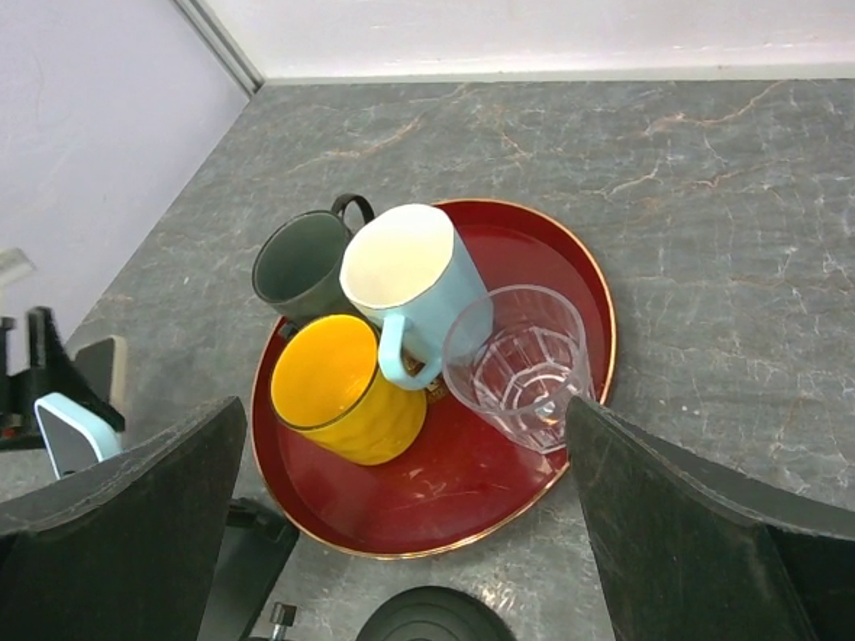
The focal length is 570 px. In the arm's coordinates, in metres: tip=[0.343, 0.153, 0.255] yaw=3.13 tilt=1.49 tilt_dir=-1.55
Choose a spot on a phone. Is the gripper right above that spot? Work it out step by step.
Phone: at (81, 440)
Where the gripper would land: (581, 587)
Offset right in the image ~ -0.210 m
Offset up in the image ~ 0.056 m
Image right, in the arm's axes = (cos(yaw), sin(yaw)) = (cos(3.13), sin(3.13)) = (-1.000, 0.012)
Image up, in the arm's axes = (-sin(yaw), cos(yaw)) = (-0.012, -1.000)
Move = offset right * image right + offset up * image up = -0.210 * (-1.000, 0.012) + 0.056 * (-0.012, -1.000) = (0.209, -0.059) m
Goal = tip + move = (0.343, 0.153) + (0.209, -0.059) = (0.552, 0.094) m
Distance to move = sqrt(0.209**2 + (-0.059)**2) = 0.217 m
Lined up (within 0.02 m)? 0.217 >= 0.02, so no
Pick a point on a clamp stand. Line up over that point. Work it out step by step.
Clamp stand: at (432, 633)
Where the gripper would land: (581, 587)
Offset right in the image ~ -0.089 m
Offset up in the image ~ -0.019 m
Image right, in the arm's axes = (cos(yaw), sin(yaw)) = (cos(3.13), sin(3.13)) = (-1.000, 0.012)
Image up, in the arm's axes = (-sin(yaw), cos(yaw)) = (-0.012, -1.000)
Move = offset right * image right + offset up * image up = -0.089 * (-1.000, 0.012) + (-0.019) * (-0.012, -1.000) = (0.089, 0.018) m
Goal = tip + move = (0.343, 0.153) + (0.089, 0.018) = (0.432, 0.171) m
Distance to move = sqrt(0.089**2 + 0.018**2) = 0.091 m
Lined up already (within 0.02 m)? 0.091 >= 0.02, so no
